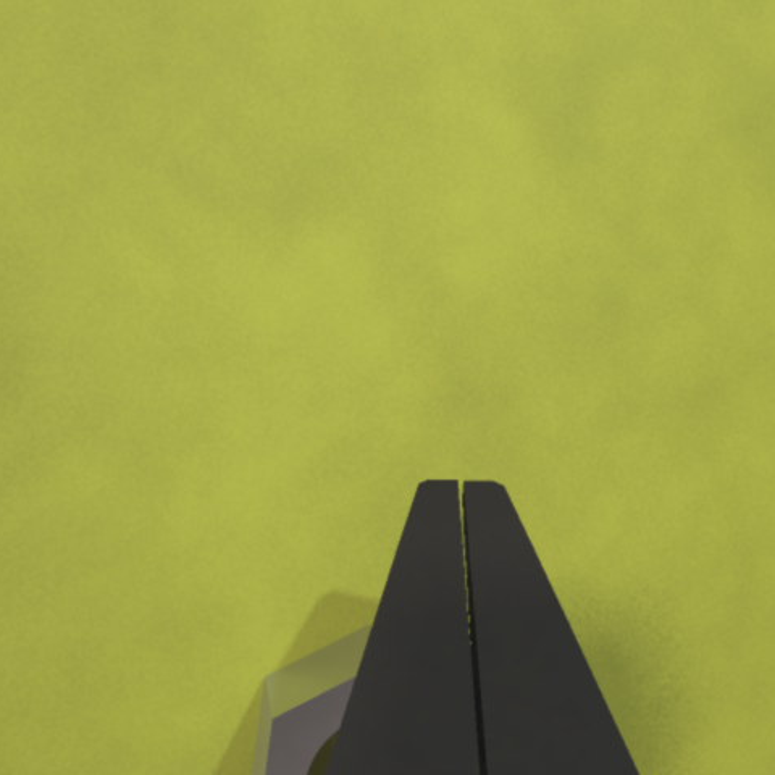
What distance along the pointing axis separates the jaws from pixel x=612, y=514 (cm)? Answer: Roughly 2.2 cm ahead of the tips.
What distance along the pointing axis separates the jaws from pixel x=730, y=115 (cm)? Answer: Roughly 8.2 cm ahead of the tips.
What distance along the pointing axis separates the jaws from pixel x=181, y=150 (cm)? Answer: Roughly 4.7 cm ahead of the tips.
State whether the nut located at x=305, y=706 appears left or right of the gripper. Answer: My answer: left.
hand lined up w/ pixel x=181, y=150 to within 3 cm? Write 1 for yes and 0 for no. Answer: 0
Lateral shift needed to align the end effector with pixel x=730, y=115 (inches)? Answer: About 2.5 in right.
